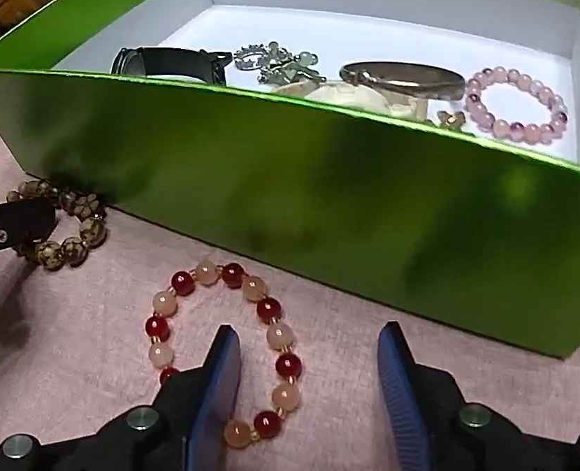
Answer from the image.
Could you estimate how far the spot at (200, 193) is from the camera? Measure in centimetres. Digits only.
13.3
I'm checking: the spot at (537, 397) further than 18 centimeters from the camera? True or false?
False
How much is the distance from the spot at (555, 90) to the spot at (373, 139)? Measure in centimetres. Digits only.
17.9
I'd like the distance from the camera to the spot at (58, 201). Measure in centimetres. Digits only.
18.6
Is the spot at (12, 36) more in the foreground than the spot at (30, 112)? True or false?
False
